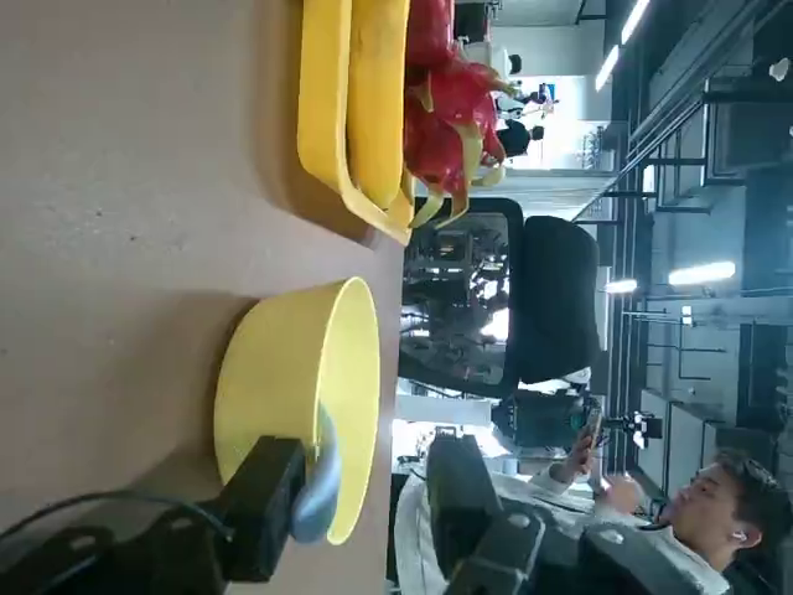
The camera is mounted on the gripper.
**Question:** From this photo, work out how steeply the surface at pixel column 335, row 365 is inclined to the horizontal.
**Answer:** 62°.

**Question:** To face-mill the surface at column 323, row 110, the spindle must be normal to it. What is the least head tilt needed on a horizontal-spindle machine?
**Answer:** 31°.

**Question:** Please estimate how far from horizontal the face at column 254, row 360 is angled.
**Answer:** 75°.

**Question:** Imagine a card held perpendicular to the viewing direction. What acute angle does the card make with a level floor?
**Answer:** 80°.

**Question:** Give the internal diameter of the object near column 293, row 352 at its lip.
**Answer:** 11 centimetres.

